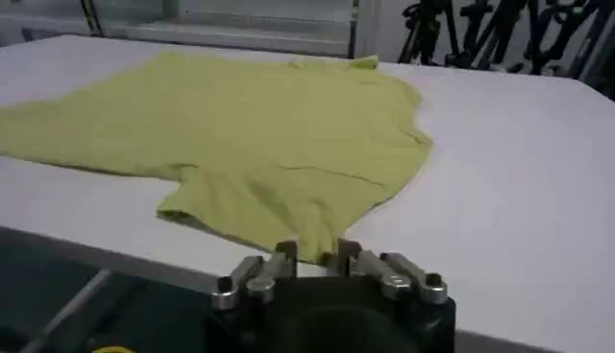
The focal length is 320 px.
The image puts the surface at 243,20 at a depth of 1366 mm.
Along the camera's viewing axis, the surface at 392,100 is 479 mm out.
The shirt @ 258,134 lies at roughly 375 mm from the camera.
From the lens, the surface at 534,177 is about 318 mm away.
